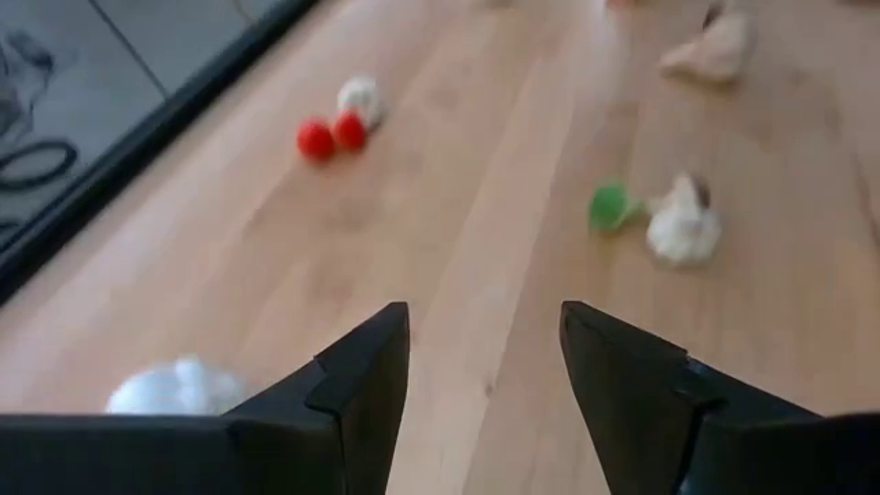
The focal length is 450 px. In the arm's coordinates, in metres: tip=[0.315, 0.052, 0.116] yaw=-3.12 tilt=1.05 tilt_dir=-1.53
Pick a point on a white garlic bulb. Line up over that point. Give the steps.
White garlic bulb: at (359, 98)
Going straight down, the gripper lands at: (477, 467)
Error right in the picture ≈ -0.080 m
Error up in the picture ≈ 0.260 m
Picture right, in the arm's axes = (cos(yaw), sin(yaw)) = (cos(-3.12), sin(-3.12)) = (-1.000, -0.022)
Picture up, in the arm's axes = (-sin(yaw), cos(yaw)) = (0.022, -1.000)
Move = error right × picture right + error up × picture up = -0.080 × (-1.000, -0.022) + 0.260 × (0.022, -1.000) = (0.086, -0.258) m
New position = tip + move = (0.315, 0.052) + (0.086, -0.258) = (0.401, -0.206) m
Distance to move = √(0.086² + (-0.258)²) = 0.272 m
Lined up to begin with (within 0.02 m)? 0.272 ≥ 0.02, so no
